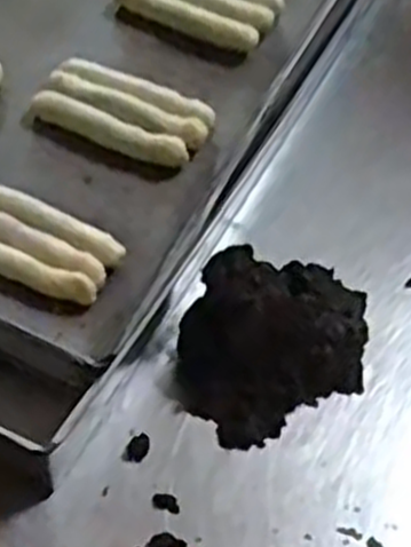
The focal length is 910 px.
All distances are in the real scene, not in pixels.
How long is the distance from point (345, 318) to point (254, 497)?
118 mm

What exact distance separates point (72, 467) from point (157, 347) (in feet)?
0.30

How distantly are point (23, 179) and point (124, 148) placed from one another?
0.07 m

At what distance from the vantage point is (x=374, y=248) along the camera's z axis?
2.017 ft

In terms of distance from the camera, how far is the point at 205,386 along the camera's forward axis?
0.52 metres

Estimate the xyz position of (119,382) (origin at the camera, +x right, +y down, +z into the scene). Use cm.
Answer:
(-4.9, 6.2, 51.4)

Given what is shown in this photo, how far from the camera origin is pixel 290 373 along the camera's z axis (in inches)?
20.73

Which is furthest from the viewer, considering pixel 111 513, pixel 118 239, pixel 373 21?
pixel 373 21

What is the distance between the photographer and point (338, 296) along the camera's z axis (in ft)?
1.77

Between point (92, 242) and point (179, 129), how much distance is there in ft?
0.33

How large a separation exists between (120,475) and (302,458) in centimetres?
10.2

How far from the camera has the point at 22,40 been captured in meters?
0.64

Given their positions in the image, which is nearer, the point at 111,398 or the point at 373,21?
the point at 111,398

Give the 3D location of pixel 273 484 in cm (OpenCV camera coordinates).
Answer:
(3.8, 11.5, 49.5)

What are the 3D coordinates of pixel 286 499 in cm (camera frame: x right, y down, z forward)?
(4.5, 12.2, 49.0)

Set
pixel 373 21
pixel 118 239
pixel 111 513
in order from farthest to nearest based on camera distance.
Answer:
pixel 373 21 → pixel 118 239 → pixel 111 513

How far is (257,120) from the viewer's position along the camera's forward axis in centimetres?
53.9

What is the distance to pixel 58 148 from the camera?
59.9 cm

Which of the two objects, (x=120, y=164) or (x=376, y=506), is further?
(x=120, y=164)

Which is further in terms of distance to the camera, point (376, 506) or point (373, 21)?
point (373, 21)

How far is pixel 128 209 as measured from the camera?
22.16 inches

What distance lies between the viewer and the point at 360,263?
0.60 meters

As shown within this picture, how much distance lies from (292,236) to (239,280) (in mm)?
95
